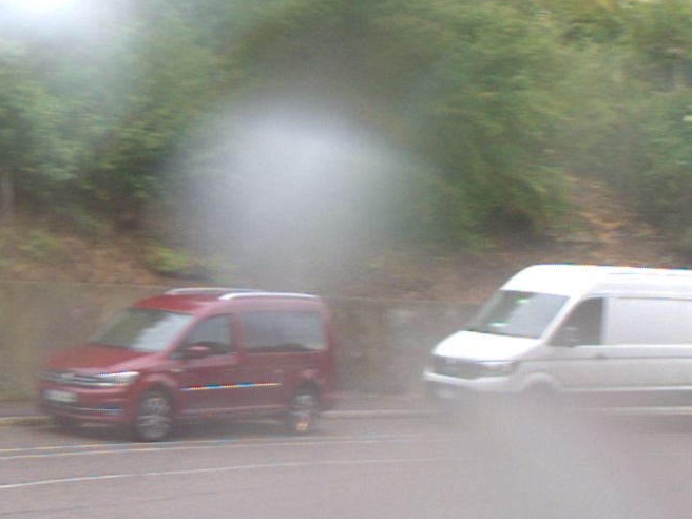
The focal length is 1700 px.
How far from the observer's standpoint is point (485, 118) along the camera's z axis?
104ft

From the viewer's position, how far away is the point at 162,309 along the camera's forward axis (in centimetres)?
2266

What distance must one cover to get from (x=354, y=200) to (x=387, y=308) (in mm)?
3308

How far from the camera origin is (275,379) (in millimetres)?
23275

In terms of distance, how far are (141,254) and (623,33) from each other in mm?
16406

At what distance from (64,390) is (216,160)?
37.3 feet

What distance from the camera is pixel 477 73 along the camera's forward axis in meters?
32.3

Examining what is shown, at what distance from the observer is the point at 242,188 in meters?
30.2

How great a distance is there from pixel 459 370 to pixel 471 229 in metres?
7.30

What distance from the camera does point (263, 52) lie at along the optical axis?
3136 cm

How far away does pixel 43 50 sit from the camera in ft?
101

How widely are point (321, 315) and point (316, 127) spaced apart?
27.7 ft

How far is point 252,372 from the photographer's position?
75.2ft

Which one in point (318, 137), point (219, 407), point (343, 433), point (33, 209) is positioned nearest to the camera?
point (219, 407)

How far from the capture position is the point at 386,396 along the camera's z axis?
3033 cm

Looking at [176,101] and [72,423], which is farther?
[176,101]

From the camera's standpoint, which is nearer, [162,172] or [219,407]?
[219,407]

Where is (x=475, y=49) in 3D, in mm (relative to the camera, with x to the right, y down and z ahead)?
(2270, -3556, 31030)

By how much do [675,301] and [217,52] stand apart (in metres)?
9.34

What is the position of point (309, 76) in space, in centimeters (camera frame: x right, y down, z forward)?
(-73, -334, 3307)

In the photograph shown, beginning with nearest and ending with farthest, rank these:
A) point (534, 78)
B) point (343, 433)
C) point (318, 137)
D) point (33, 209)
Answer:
point (343, 433) < point (33, 209) < point (318, 137) < point (534, 78)

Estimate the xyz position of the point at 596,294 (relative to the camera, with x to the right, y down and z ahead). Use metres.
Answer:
(3.90, 0.54, 27.28)
